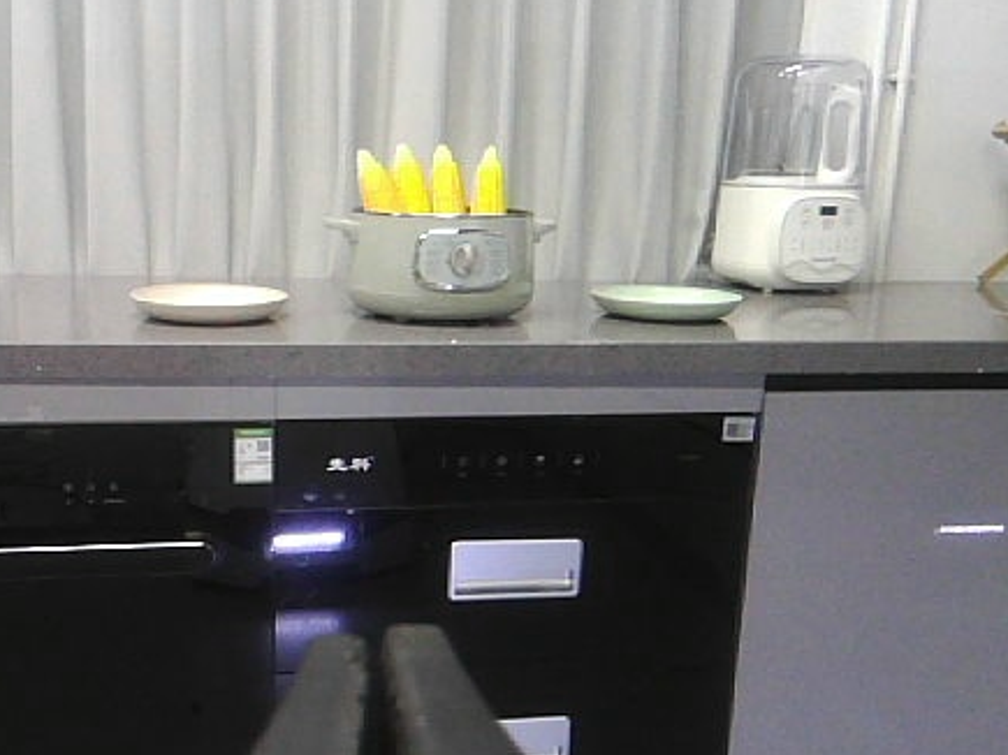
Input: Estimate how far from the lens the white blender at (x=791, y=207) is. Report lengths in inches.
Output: 69.9 inches.
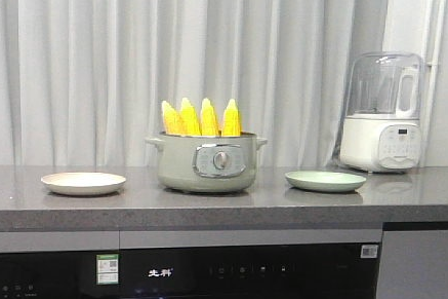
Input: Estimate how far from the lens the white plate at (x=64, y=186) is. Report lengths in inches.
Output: 43.6 inches.
